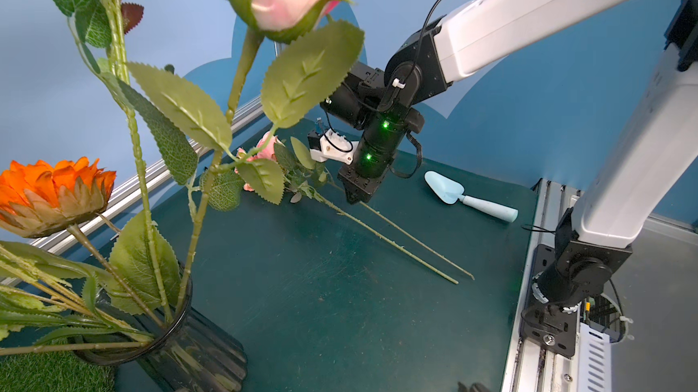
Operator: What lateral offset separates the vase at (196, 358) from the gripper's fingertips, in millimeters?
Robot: Just about 136 mm to the left.
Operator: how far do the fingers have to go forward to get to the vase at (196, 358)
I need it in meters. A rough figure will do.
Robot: Approx. 0.14 m.
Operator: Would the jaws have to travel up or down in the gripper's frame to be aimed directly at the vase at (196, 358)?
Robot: You'd move down.
